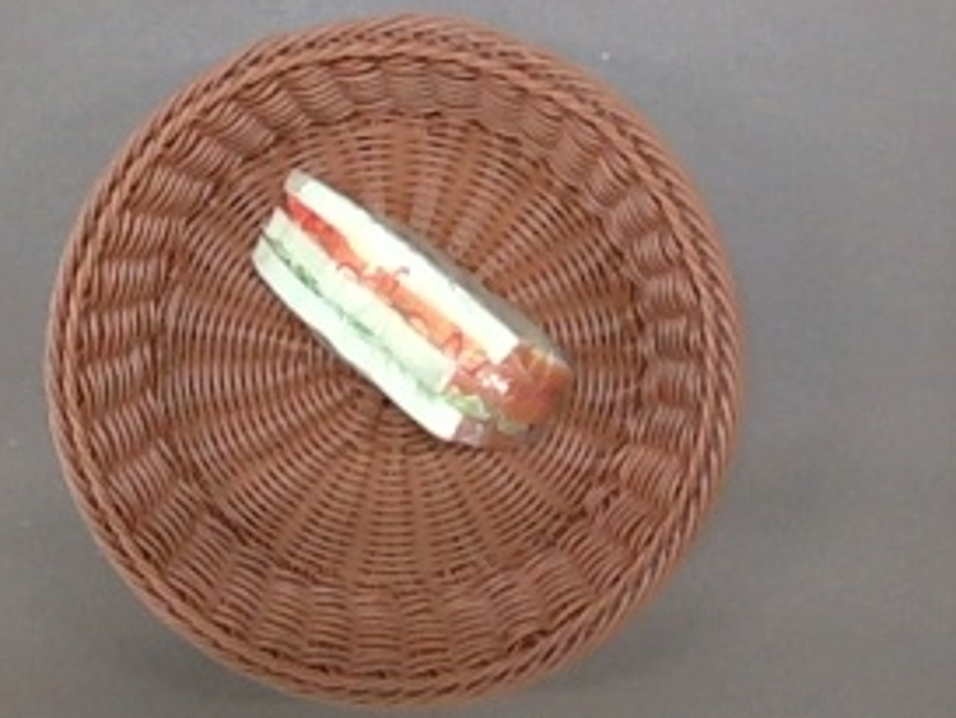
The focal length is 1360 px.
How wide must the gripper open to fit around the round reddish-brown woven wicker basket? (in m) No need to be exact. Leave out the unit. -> 0.29
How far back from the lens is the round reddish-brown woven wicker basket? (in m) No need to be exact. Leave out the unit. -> 0.61
